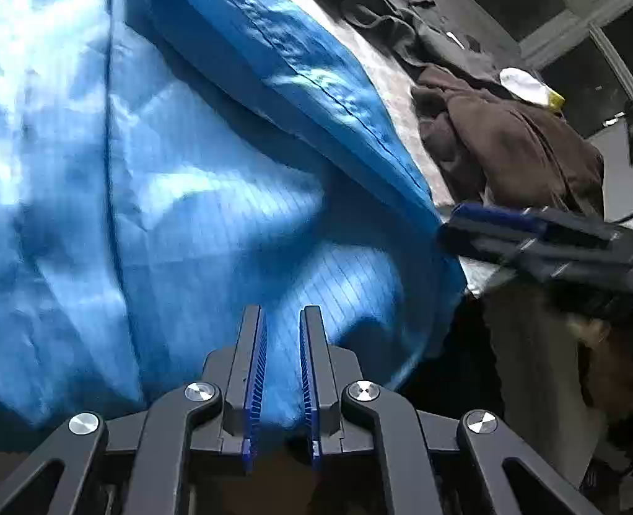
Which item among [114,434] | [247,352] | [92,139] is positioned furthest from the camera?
[92,139]

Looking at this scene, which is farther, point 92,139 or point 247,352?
point 92,139

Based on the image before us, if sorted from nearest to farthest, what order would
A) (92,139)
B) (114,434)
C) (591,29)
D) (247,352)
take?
(114,434) → (247,352) → (92,139) → (591,29)

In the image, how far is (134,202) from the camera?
13.6cm

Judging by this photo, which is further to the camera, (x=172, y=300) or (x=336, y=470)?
(x=172, y=300)

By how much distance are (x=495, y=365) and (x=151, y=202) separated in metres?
0.900

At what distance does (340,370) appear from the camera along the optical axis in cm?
9.2

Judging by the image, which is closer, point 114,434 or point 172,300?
point 114,434

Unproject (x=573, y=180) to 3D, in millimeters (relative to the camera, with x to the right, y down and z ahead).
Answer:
(278, -73, 335)

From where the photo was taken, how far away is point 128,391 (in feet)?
0.400

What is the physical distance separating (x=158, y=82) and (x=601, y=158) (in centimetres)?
48.8

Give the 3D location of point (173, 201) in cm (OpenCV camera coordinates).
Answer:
(-5.8, -2.2, 14.6)

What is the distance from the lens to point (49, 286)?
0.111 metres

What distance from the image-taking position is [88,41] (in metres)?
0.141

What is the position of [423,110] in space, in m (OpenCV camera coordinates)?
(0.105, -0.138, 0.336)

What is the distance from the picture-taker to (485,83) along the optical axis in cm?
34.8

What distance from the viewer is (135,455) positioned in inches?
2.44

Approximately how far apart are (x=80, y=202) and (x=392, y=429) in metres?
0.132

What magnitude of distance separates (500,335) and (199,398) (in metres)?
0.883

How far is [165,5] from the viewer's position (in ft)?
0.531

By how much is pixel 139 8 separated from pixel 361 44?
0.228m

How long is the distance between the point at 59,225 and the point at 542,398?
939mm

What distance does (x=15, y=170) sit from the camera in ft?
0.359
